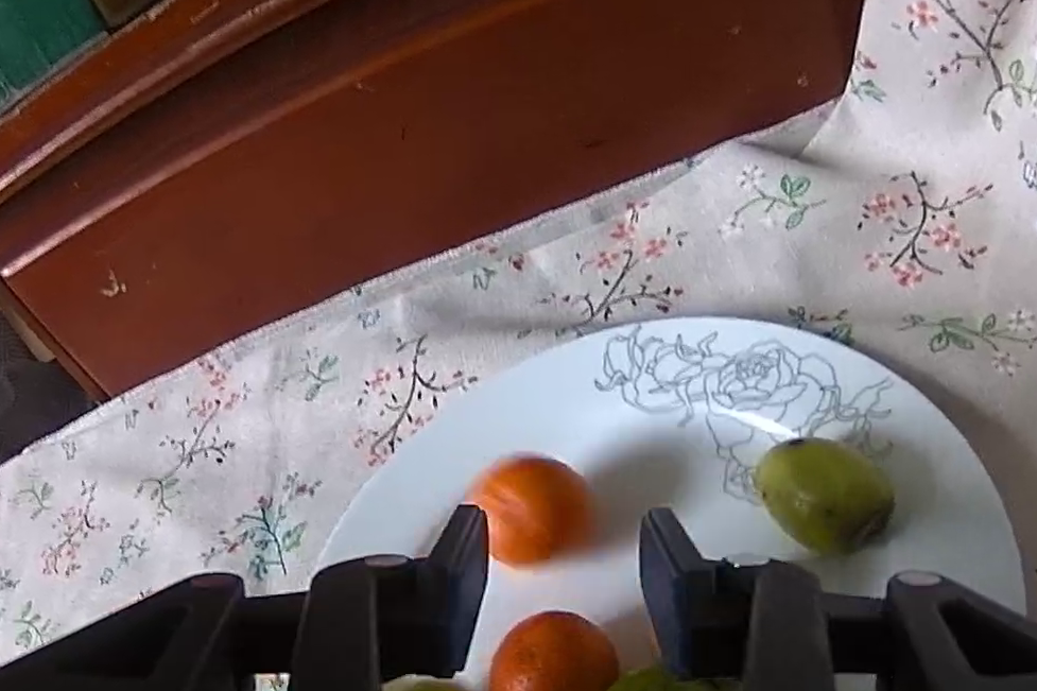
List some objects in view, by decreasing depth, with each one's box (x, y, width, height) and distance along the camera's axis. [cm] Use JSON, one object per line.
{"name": "orange fruit", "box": [468, 455, 125, 111], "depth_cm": 21.1}
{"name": "green fruit", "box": [755, 438, 140, 115], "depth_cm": 17.9}

